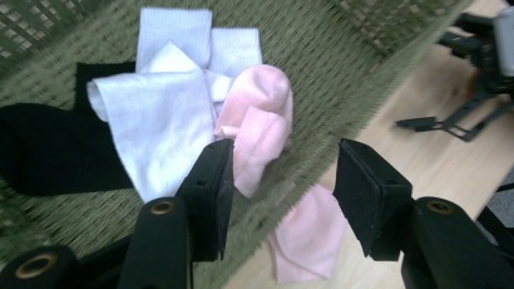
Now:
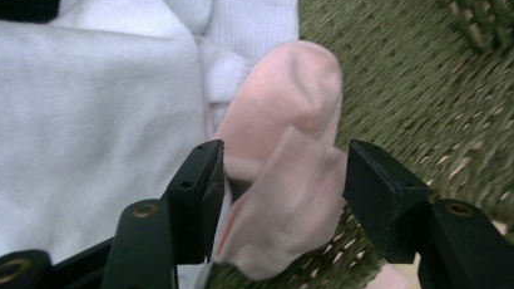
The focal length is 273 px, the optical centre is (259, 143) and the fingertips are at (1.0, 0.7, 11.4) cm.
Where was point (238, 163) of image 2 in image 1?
[230, 130]
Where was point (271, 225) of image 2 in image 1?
[246, 153]
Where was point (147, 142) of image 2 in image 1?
[184, 121]
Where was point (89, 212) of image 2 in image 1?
[161, 153]
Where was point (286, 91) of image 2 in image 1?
[253, 91]
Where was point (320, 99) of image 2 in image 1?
[273, 94]
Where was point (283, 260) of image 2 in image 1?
[257, 172]
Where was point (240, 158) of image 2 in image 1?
[230, 127]
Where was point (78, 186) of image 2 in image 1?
[155, 141]
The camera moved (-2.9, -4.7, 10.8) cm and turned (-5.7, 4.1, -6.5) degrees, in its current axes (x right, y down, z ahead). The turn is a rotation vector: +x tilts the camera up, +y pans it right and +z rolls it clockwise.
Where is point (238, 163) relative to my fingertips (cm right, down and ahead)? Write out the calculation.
Same point in image 1: (230, 130)
Lens distortion: small
Without the rotation = (230, 130) rotated by (5.7, -4.1, 6.5) degrees = (213, 98)
Disparity in y = 98 − 163 = -65 px
Pixels from centre = 98 − 143 = -45 px
Depth = (focal length × move down − pixels from centre × move ahead) / disparity = (273 × (-4.7) − (-45) × 10.8) / (-65) = (-1283.1 − (-486)) / (-65) = -797.1 / (-65) = 12.3 cm
Right of the camera = (x − centre x) × depth / focal length = (238 − 259) × 12.3 / 273 = -0.9 cm
Down from the camera = (y − centre y) × depth / focal length = (163 − 143) × 12.3 / 273 = 0.9 cm
From the fingertips = (right, down, depth) − fingertips = (-0.9, 0.9, 12.3) − (1.0, 0.7, 11.4) = (-1.9, 0.2, 0.9) cm
Between the fingers? maybe
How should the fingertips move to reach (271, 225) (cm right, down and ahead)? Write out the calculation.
Same point in image 1: (246, 153)
Lens distortion: small
Without the rotation = (246, 153) rotated by (5.7, -4.1, 6.5) degrees = (227, 123)
Disparity in y = 123 − 225 = -102 px
Pixels from centre = 123 − 143 = -20 px
Depth = (focal length × move down − pixels from centre × move ahead) / disparity = (273 × (-4.7) − (-20) × 10.8) / (-102) = (-1283.1 − (-216)) / (-102) = -1067.1 / (-102) = 10.5 cm
Right of the camera = (x − centre x) × depth / focal length = (271 − 259) × 10.5 / 273 = 0.5 cm
Down from the camera = (y − centre y) × depth / focal length = (225 − 143) × 10.5 / 273 = 3.2 cm
From the fingertips = (right, down, depth) − fingertips = (0.5, 3.2, 10.5) − (1.0, 0.7, 11.4) = (-0.5, 2.5, -0.9) cm
Between the fingers? no
